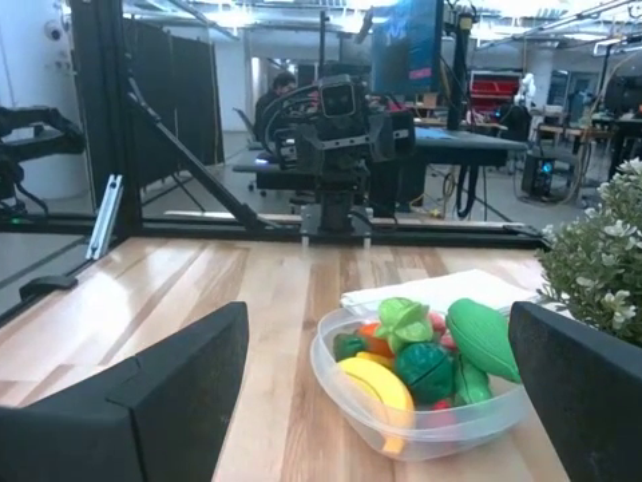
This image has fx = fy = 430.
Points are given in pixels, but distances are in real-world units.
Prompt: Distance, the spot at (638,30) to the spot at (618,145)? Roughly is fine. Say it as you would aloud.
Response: one hundred seven centimetres

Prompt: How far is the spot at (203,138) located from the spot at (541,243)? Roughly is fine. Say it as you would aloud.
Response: three hundred eighty-nine centimetres

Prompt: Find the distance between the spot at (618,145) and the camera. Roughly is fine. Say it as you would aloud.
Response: three hundred ninety-five centimetres

